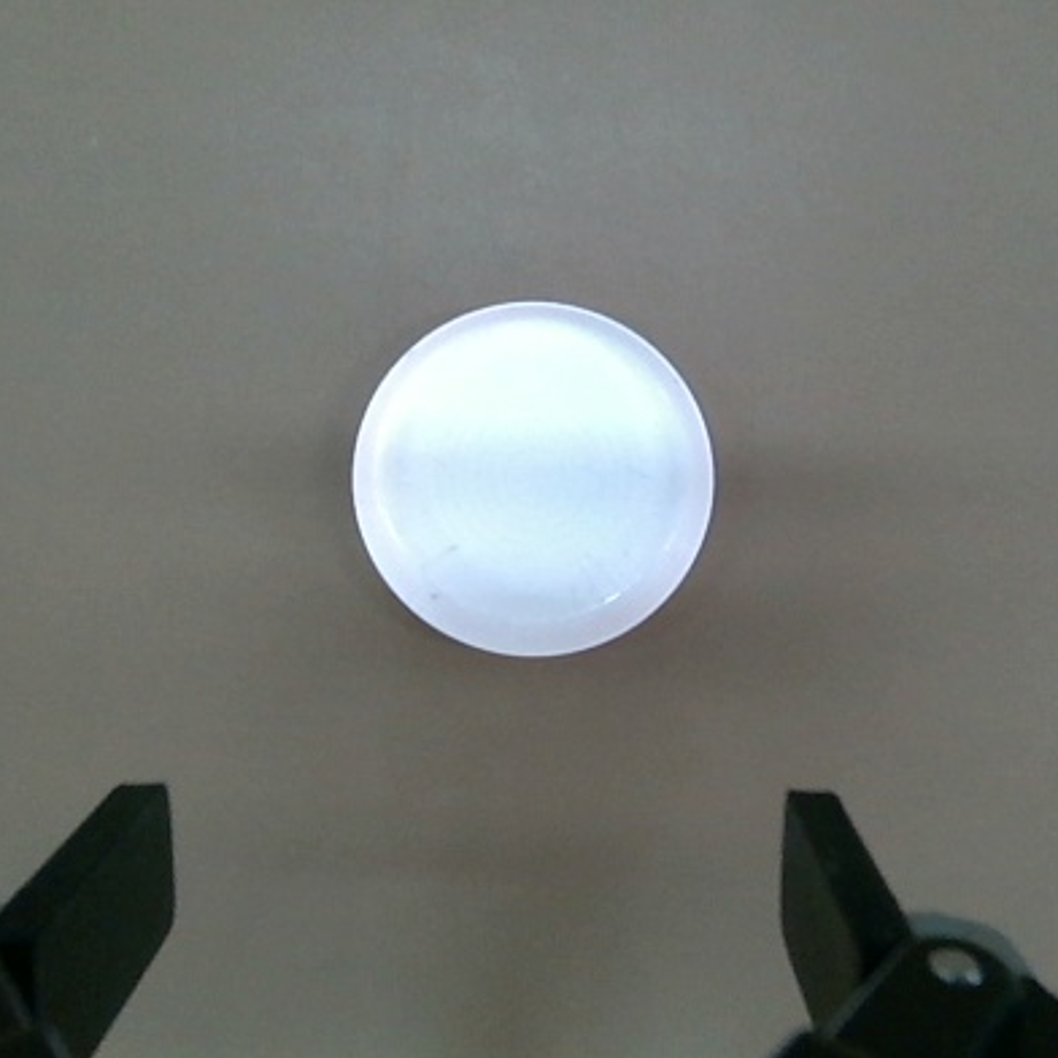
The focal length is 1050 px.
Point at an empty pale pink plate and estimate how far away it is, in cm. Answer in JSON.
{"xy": [533, 476], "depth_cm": 55.5}
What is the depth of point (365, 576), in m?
0.563
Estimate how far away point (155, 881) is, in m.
0.146
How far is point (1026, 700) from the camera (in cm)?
57.4
